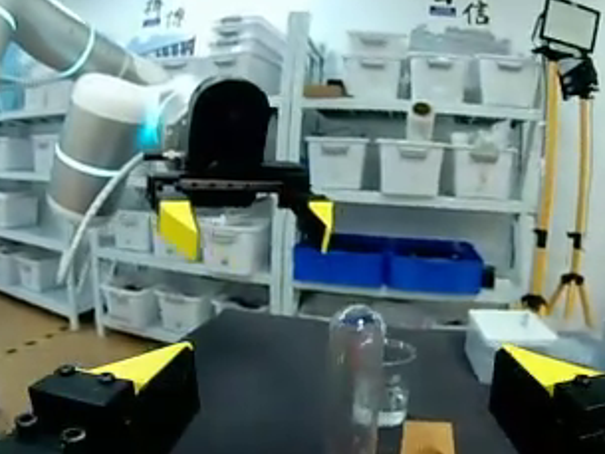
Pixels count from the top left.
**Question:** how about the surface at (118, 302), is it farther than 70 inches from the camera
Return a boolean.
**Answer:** true

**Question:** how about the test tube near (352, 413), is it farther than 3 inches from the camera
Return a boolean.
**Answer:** true

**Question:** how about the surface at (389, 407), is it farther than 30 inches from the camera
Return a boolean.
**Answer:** false

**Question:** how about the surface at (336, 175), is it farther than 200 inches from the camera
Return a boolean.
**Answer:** false

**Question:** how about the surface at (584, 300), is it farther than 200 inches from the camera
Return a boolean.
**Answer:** false

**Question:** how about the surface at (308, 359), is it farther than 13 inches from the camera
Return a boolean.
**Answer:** true

